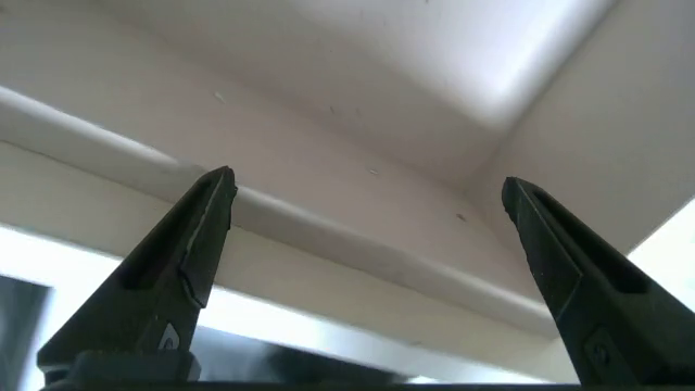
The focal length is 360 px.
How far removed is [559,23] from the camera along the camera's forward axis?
0.240 meters

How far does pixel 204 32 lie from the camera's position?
217 millimetres

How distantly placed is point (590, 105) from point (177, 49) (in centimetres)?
26.3

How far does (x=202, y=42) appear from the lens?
0.219m

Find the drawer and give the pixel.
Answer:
(477, 141)

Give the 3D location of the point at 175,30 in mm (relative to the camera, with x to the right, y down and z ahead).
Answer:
(-104, -100, 216)

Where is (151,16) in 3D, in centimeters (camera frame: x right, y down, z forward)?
(-11.5, -10.5, 21.0)

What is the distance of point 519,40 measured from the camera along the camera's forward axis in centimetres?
24.4

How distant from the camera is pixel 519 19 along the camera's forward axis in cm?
23.7

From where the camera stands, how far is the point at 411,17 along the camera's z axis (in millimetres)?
227

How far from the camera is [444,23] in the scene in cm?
23.2

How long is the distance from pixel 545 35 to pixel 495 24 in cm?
3.8

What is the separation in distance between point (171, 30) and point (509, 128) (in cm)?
24.6

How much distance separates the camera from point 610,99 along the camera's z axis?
216 millimetres
